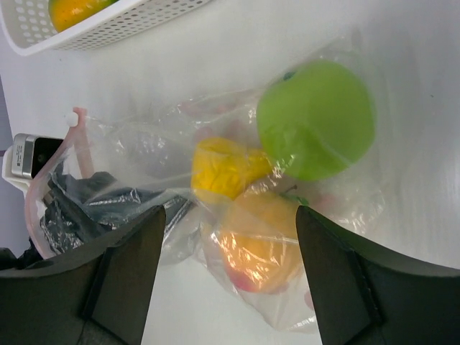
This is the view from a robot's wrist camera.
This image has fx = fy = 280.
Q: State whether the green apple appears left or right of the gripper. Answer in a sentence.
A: In the photo, the green apple is found to the right of the gripper.
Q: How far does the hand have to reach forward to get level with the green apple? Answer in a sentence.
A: The axial distance from the jaws to the green apple is 8.2 centimeters.
